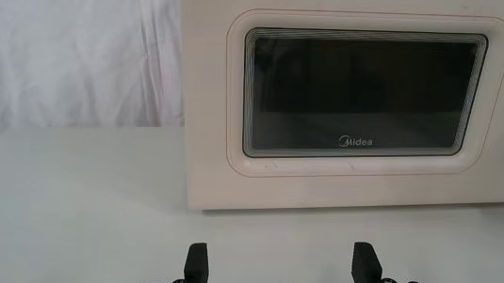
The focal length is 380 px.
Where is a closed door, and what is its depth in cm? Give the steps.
Position in the image: (365, 94)
Edge pixels: (243, 91), (472, 98)
Apparent size = √((472 - 243)² + (98 - 91)²) = 229 px
Actual size ≈ 22.8 cm
Distance from the camera = focal length · actual size / apparent size = 380 · 22.8 / 229 = 37.8 cm
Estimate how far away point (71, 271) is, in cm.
32.9
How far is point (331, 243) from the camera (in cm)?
36.5
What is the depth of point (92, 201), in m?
0.429
